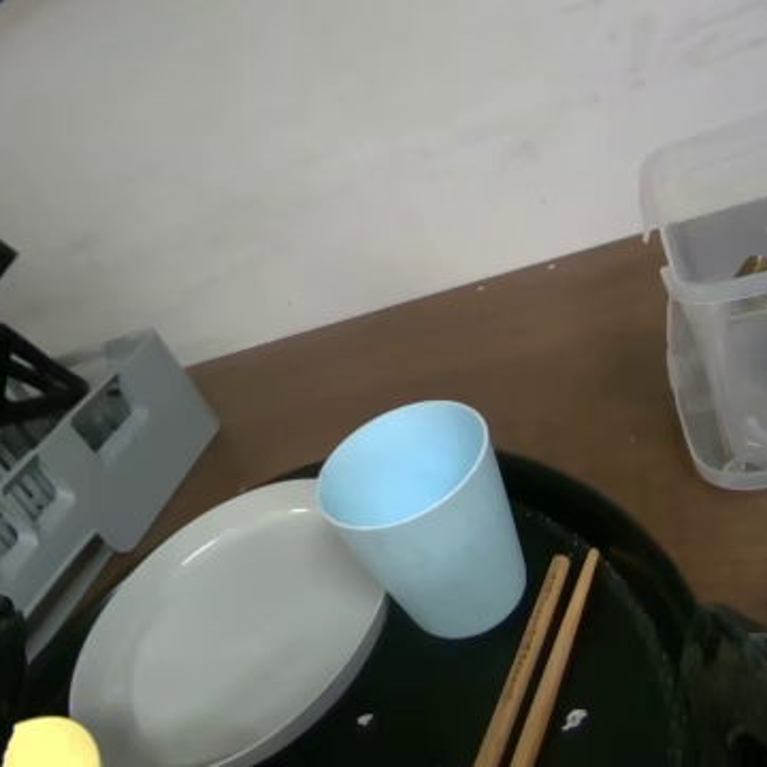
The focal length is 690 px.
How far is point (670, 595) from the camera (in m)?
0.261
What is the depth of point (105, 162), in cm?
66.2
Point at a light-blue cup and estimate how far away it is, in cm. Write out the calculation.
Location: (410, 480)
Edges: (388, 413), (453, 638)
Span in pixels = √((453 − 388)² + (638 − 413)²) = 234 px
Real span ≈ 10.3 cm
Depth = focal length × real span / span in pixels = 690 × 10.3 / 234 = 30.4 cm
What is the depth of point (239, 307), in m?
0.719
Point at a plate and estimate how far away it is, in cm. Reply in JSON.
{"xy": [235, 631], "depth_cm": 37.3}
